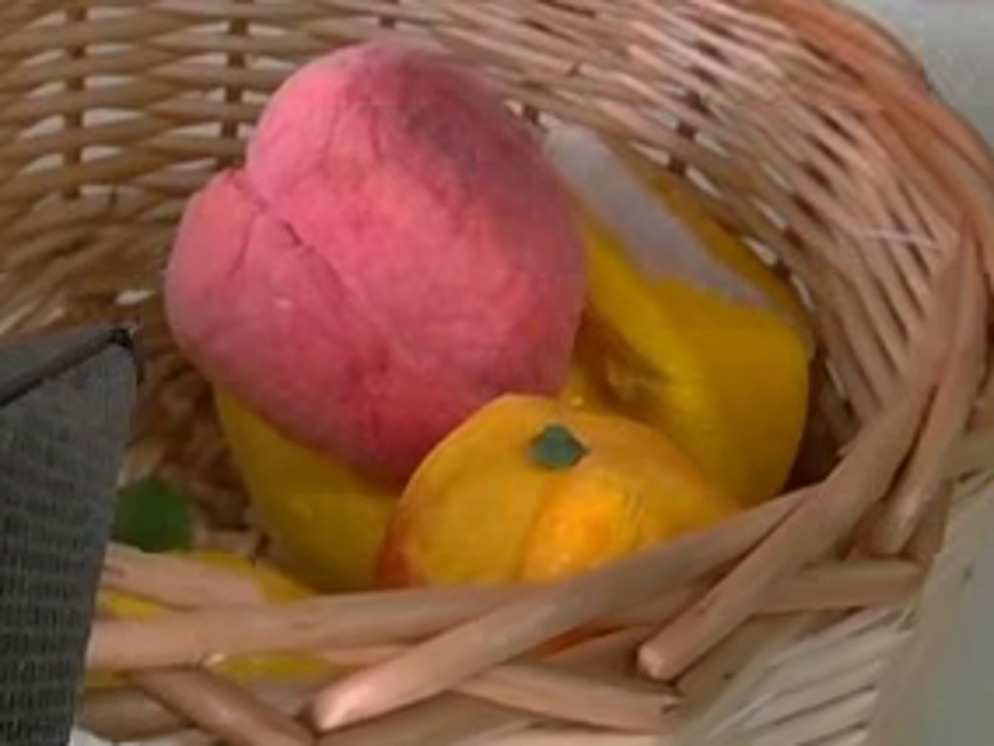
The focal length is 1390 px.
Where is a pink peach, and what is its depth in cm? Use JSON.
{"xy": [379, 285], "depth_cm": 20.0}
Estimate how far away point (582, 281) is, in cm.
21.7
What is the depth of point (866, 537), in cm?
14.6
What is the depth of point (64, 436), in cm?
9.0
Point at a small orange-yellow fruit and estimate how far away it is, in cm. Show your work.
Position in the image: (530, 488)
Edges: (402, 495), (713, 476)
Span in the image = √((713 − 402)² + (495 − 476)²) = 312 px
Actual span ≈ 3.9 cm
Depth = focal length × actual span / span in the image = 1390 × 3.9 / 312 = 17.4 cm
